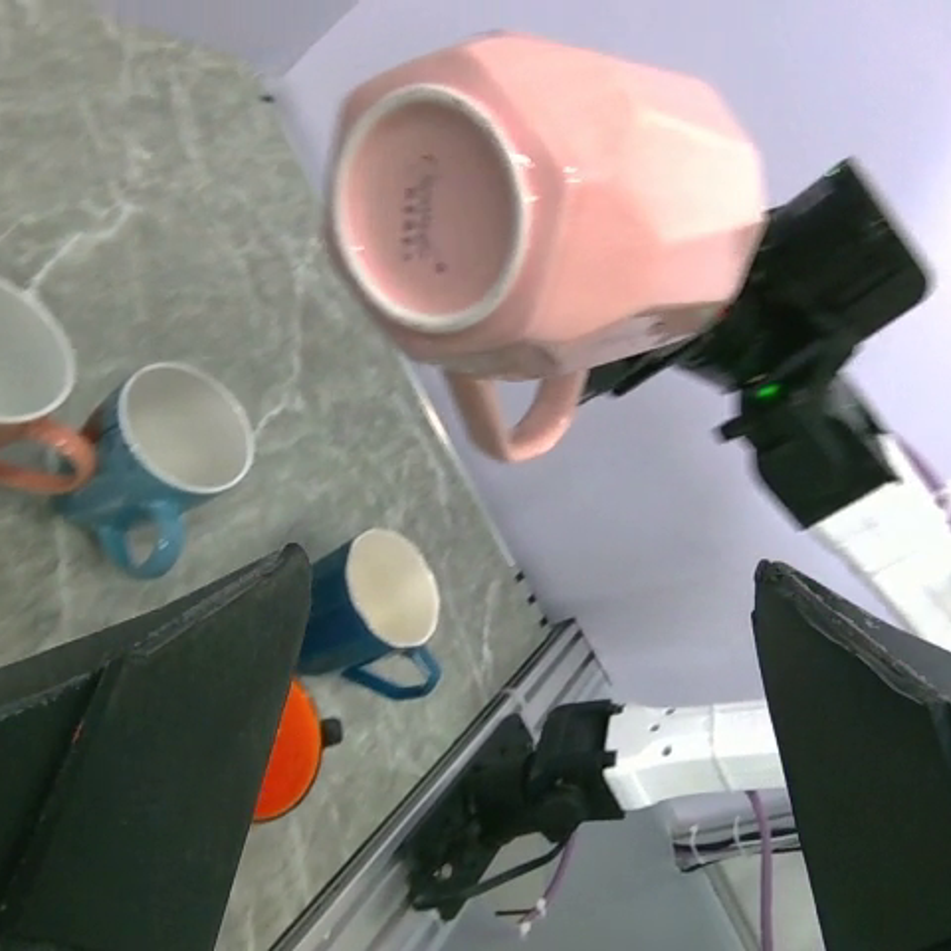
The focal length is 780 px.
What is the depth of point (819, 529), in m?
0.41
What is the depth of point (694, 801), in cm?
89.9
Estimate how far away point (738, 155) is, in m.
0.20
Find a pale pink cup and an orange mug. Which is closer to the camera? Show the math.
Pale pink cup: at (547, 207), depth ≈ 14.5 cm
Orange mug: at (0, 355), depth ≈ 39.3 cm
Depths: 14.5 < 39.3
Answer: pale pink cup
